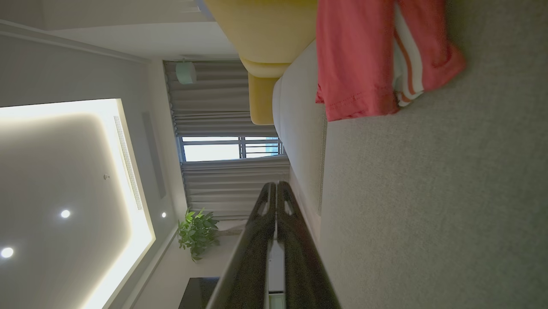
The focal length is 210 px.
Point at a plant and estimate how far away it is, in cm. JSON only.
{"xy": [197, 232], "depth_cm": 333.6}
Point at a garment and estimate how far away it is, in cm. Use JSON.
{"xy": [388, 57], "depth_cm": 13.6}
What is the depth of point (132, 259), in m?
2.915
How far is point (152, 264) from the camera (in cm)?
318.7
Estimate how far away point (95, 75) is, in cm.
227.2
